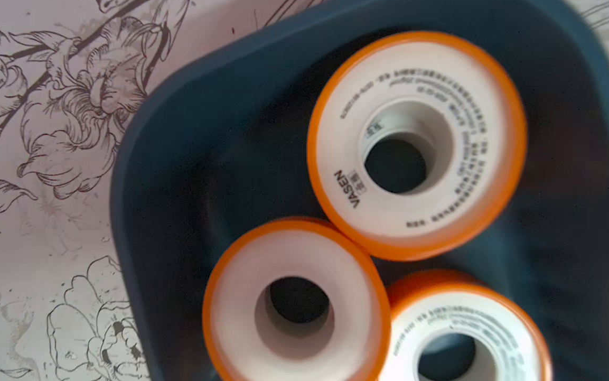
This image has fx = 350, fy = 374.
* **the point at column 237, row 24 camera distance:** 0.191 metres
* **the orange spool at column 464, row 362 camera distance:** 0.168 metres
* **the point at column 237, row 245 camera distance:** 0.132 metres
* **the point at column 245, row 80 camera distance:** 0.139 metres
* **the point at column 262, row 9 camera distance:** 0.189 metres
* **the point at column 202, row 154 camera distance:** 0.174 metres
